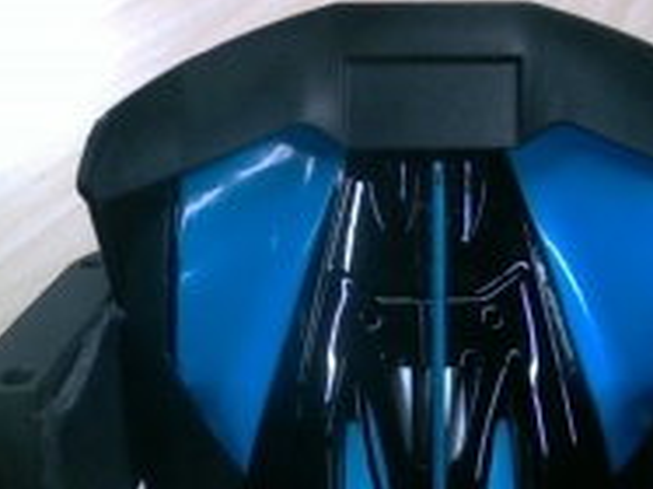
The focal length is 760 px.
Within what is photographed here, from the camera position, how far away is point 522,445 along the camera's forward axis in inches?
2.87

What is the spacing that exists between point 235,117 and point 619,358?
0.144ft

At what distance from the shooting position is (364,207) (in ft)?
0.244

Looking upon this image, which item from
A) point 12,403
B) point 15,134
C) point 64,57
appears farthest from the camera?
point 64,57

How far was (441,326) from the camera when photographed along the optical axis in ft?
0.241

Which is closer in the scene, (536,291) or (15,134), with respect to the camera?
(536,291)

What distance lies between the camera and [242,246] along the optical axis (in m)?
0.075

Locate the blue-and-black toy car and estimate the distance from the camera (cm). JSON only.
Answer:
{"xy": [434, 347], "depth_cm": 7.3}

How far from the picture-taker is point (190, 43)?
0.948 ft

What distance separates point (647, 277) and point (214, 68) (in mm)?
47

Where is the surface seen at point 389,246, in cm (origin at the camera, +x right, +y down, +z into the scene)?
(0.6, 0.0, 7.4)

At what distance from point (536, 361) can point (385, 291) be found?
1.6 cm

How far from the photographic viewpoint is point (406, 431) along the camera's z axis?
0.241 ft

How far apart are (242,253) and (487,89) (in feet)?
0.094

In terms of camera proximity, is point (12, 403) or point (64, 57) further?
point (64, 57)

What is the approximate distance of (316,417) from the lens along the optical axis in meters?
0.074

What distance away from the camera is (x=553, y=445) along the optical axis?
73 mm

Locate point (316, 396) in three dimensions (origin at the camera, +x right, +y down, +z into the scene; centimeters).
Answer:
(-0.1, 1.5, 7.4)
